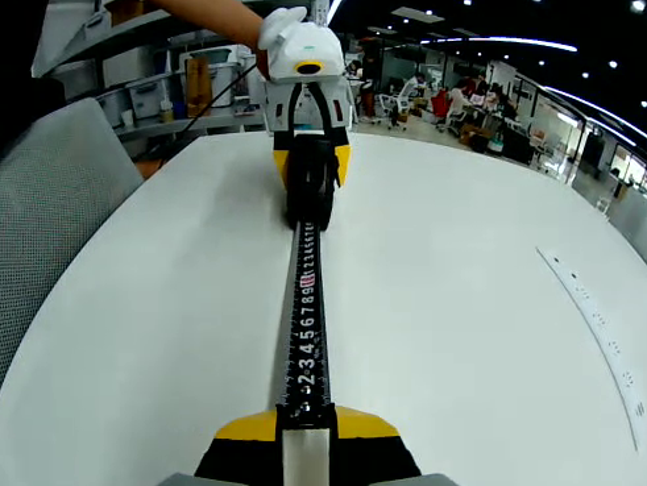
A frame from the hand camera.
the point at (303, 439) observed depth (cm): 12.0
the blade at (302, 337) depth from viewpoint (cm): 15.0
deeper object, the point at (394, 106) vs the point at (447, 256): point at (394, 106)
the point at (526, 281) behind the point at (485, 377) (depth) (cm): 8.8
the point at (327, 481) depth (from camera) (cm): 10.2
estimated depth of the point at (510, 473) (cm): 9.5
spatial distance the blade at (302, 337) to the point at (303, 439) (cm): 5.8
